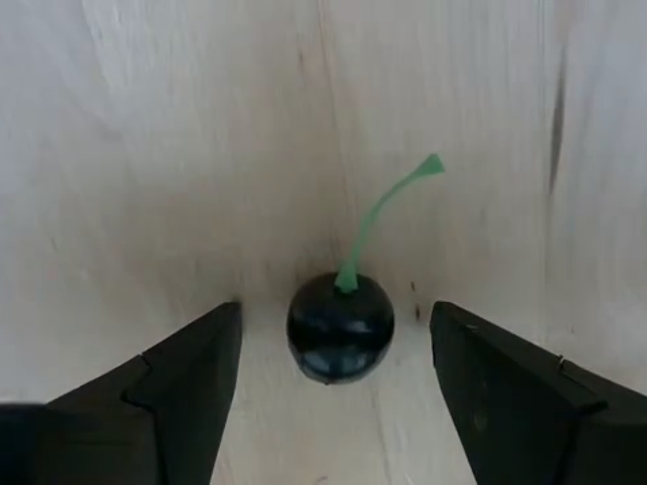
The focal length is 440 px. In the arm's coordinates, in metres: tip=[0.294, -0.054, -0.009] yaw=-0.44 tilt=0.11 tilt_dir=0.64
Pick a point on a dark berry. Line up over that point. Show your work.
Dark berry: pixel (339, 328)
Where the gripper would land: (339, 323)
Error right in the picture: about -0.003 m
Error up in the picture: about 0.008 m
Picture right, in the arm's axes = (cos(yaw), sin(yaw)) = (cos(-0.44), sin(-0.44)) = (0.905, -0.426)
Picture up, in the arm's axes = (-sin(yaw), cos(yaw)) = (0.426, 0.905)
Move = error right * picture right + error up * picture up = -0.003 * (0.905, -0.426) + 0.008 * (0.426, 0.905) = (0.001, 0.009) m
Goal = tip + move = (0.294, -0.054) + (0.001, 0.009) = (0.295, -0.045) m
Length of the move = sqrt(0.001^2 + 0.009^2) = 0.009 m
Lined up before moving (within 0.02 m)? 0.009 < 0.02, so yes
